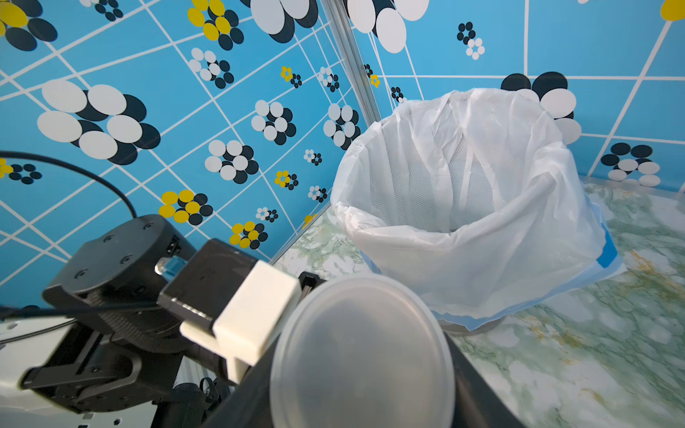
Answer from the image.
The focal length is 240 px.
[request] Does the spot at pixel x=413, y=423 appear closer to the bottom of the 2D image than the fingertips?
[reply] yes
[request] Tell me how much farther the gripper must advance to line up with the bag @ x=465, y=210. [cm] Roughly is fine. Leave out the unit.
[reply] 32
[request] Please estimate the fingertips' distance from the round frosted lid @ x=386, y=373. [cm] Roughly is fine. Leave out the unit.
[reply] 2
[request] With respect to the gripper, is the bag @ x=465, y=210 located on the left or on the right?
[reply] right
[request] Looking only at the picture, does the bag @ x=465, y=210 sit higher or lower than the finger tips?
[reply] higher
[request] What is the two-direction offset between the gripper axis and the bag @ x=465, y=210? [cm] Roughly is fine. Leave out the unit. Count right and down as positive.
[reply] [19, 10]
